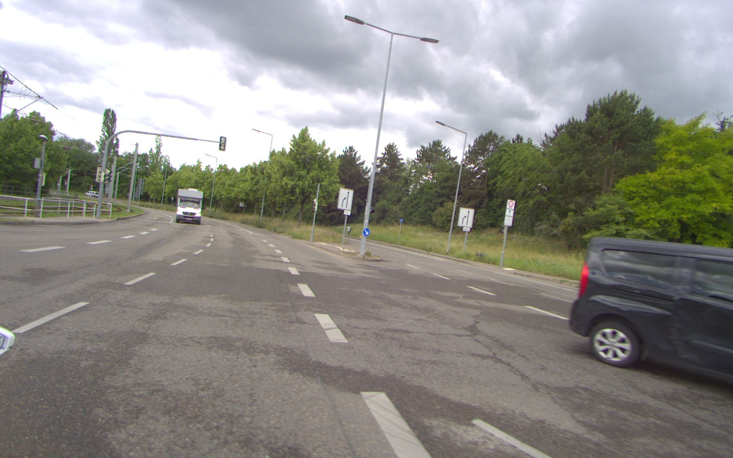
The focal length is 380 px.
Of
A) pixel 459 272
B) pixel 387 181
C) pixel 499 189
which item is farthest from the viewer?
pixel 387 181

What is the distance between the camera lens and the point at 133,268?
8695 millimetres

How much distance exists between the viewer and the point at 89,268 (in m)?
8.09

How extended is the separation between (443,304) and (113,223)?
71.9 feet

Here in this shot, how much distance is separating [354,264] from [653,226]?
88.7 feet

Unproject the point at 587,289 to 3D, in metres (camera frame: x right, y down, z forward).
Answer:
(3.37, 0.73, 5.78)

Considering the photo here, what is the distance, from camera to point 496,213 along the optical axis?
49407mm

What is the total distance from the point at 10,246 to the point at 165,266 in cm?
416

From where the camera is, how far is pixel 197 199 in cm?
3378

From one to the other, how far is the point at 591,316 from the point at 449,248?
98.1 feet

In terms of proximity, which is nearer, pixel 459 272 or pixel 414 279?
pixel 414 279

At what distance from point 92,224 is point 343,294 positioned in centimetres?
1760

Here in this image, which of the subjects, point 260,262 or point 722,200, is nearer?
point 260,262

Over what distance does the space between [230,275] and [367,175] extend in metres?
64.7

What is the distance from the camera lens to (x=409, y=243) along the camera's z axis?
147 feet

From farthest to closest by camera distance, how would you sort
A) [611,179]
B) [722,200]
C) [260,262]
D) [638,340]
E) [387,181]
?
1. [387,181]
2. [611,179]
3. [722,200]
4. [260,262]
5. [638,340]

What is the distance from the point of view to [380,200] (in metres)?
70.2

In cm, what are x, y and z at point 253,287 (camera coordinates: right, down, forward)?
(-250, 101, 822)

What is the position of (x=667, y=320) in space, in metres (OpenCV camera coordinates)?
(4.01, 1.05, 5.05)

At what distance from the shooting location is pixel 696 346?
4.82 metres

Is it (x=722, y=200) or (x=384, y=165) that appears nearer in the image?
(x=722, y=200)

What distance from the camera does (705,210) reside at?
2757cm

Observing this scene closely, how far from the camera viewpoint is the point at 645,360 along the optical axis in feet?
20.3
